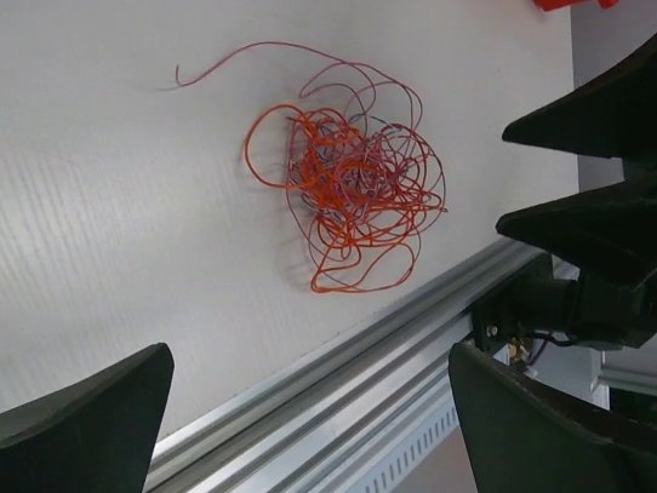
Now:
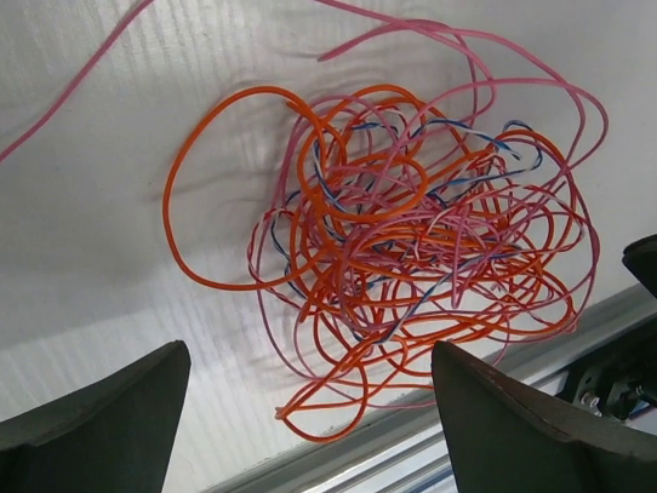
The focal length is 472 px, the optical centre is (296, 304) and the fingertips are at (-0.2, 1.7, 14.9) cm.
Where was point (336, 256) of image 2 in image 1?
[326, 175]
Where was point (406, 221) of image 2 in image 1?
[355, 153]
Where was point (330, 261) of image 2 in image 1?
[323, 178]
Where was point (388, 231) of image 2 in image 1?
[347, 163]
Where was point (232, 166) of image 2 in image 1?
[271, 146]
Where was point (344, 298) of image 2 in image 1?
[334, 199]
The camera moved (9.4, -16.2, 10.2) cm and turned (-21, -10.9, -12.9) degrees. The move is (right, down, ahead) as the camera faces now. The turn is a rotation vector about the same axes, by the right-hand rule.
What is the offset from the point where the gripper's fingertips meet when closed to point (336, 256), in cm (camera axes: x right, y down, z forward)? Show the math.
Same point in image 1: (326, 175)
Lens distortion: small
Corrected for the turn = (326, 175) rotated by (21, 10.9, 12.9) degrees = (492, -27)
Parallax in y = -27 - 256 = -283 px
Pixels from centre = -27 - 304 = -331 px
Depth = (focal length * move down - pixels from centre * move ahead) / parallax = (472 * (-16.2) - (-331) * 10.2) / (-283) = (-7646.4 - (-3376.2)) / (-283) = -4270.2 / (-283) = 15.1 cm
Right of the camera = (x - centre x) * depth / focal length = (336 - 296) * 15.1 / 472 = 1.3 cm
Down from the camera = (y - centre y) * depth / focal length = (256 - 304) * 15.1 / 472 = -1.5 cm
From the fingertips = (right, down, depth) - fingertips = (1.3, -1.5, 15.1) - (-0.2, 1.7, 14.9) = (1.5, -3.2, 0.2) cm
Between the fingers? no
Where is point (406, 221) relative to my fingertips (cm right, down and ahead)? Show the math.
Same point in image 1: (355, 153)
Lens distortion: small
Corrected for the turn = (355, 153) rotated by (21, 10.9, 12.9) degrees = (540, -55)
Parallax in y = -55 - 221 = -276 px
Pixels from centre = -55 - 304 = -359 px
Depth = (focal length * move down - pixels from centre * move ahead) / parallax = (472 * (-16.2) - (-359) * 10.2) / (-276) = (-7646.4 - (-3661.8)) / (-276) = -3984.6 / (-276) = 14.4 cm
Right of the camera = (x - centre x) * depth / focal length = (406 - 296) * 14.4 / 472 = 3.4 cm
Down from the camera = (y - centre y) * depth / focal length = (221 - 304) * 14.4 / 472 = -2.5 cm
From the fingertips = (right, down, depth) - fingertips = (3.4, -2.5, 14.4) - (-0.2, 1.7, 14.9) = (3.6, -4.2, -0.5) cm
Between the fingers? no
